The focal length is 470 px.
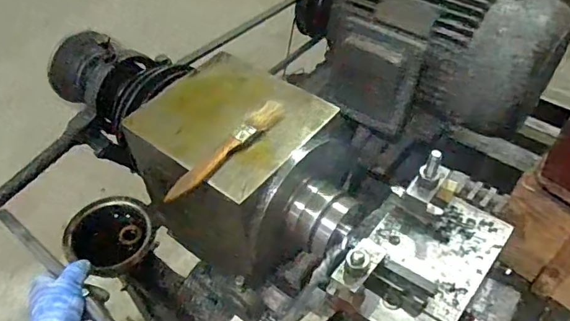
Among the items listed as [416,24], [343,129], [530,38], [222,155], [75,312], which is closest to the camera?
[222,155]

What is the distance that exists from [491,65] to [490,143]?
0.876 feet

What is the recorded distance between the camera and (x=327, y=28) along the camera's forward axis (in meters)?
0.789

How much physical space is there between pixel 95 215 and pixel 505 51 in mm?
614

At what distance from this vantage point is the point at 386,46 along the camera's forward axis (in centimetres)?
64.6

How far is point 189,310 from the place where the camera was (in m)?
0.672

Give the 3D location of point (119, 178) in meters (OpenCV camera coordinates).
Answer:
(-0.259, 0.028, 0.722)

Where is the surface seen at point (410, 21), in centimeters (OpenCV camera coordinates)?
(16.8, -18.7, 66.3)

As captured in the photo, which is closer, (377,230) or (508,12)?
(377,230)

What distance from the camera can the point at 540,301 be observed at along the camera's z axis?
0.661 meters

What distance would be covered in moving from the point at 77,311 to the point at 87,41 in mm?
341

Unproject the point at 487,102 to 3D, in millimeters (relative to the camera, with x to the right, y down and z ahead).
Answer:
(263, -75, 643)

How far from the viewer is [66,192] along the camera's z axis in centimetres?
64.4

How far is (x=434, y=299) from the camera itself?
45.5 centimetres

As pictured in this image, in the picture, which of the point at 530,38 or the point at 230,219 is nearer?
the point at 230,219

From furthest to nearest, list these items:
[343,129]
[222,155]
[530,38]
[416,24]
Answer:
[343,129] → [416,24] → [530,38] → [222,155]

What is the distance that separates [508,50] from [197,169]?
1.389 ft

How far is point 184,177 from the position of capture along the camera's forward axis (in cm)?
42.8

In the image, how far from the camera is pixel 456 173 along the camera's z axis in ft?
1.879

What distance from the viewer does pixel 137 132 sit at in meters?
0.491

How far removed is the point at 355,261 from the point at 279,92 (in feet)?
0.652

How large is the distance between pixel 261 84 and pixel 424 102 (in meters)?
0.254

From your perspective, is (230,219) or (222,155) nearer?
(222,155)
